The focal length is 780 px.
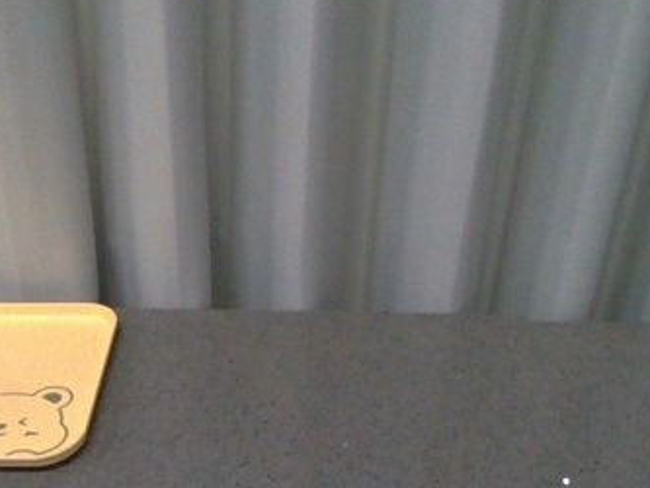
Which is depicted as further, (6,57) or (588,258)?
(588,258)

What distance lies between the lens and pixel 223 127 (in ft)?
2.350

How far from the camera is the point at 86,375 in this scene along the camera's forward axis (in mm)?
622

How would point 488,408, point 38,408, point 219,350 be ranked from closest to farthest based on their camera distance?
point 38,408 → point 488,408 → point 219,350

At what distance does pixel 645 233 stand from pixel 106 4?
0.530 metres

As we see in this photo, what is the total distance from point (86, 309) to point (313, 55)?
30.6 cm

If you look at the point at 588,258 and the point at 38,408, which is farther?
the point at 588,258

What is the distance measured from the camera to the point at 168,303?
74.9cm

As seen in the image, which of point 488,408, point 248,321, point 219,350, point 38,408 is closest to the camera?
point 38,408

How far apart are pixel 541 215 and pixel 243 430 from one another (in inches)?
14.36

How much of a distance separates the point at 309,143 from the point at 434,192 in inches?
4.85

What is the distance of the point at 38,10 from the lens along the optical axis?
625 mm

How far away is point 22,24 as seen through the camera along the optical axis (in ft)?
2.039

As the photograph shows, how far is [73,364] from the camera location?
2.091ft

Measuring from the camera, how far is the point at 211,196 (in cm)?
73.1

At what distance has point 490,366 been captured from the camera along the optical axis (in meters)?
0.681

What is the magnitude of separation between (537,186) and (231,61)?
304mm

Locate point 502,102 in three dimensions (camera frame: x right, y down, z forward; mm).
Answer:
(150, -118, 705)

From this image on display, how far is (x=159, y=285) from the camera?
0.743m

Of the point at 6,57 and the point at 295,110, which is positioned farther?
the point at 295,110

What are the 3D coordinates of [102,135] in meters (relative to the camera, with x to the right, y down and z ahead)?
(-0.201, -0.097, 0.699)

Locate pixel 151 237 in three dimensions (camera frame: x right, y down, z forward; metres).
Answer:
(-0.163, -0.006, 0.721)

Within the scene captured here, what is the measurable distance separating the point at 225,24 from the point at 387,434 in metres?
0.368
